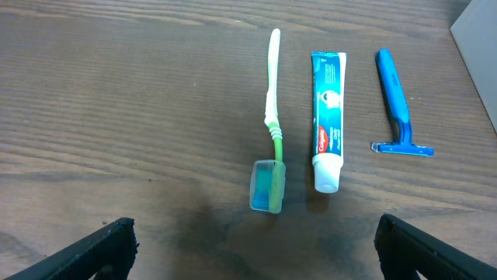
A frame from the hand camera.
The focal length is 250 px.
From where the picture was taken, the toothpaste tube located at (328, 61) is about 233mm away.
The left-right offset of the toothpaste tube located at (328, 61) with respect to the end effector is 73mm right.
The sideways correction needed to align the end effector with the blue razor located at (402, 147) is 119mm right.
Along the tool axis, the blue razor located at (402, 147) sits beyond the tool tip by 101mm.
